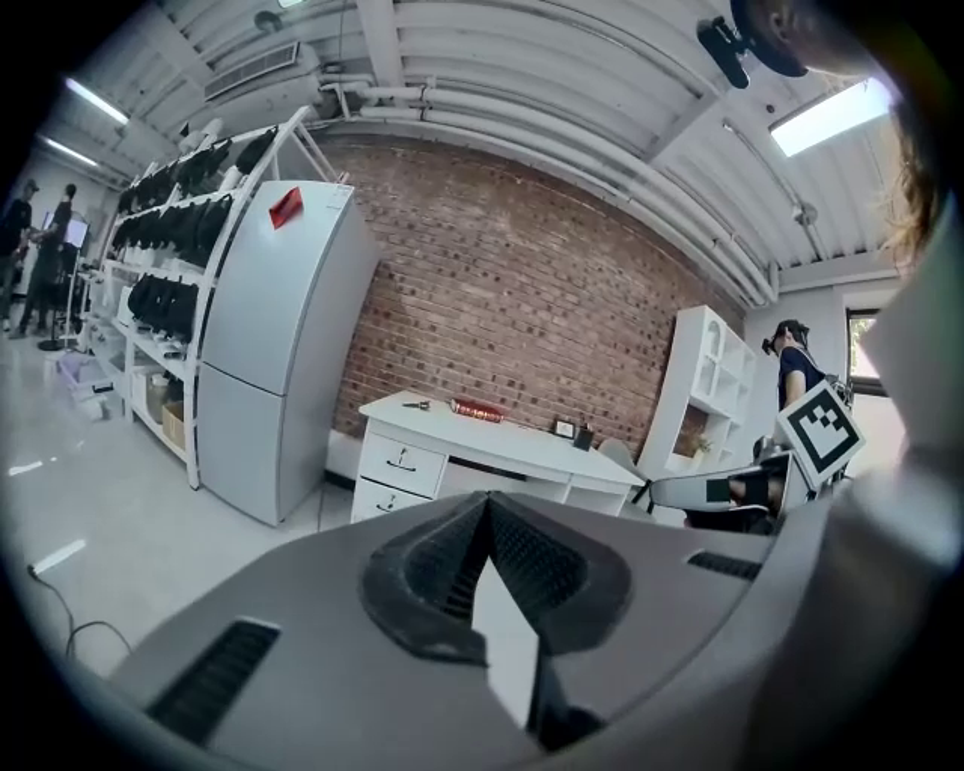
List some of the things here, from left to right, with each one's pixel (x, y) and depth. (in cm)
white desk: [407, 452]; 78.1 cm
gray chair: [616, 451]; 140.2 cm

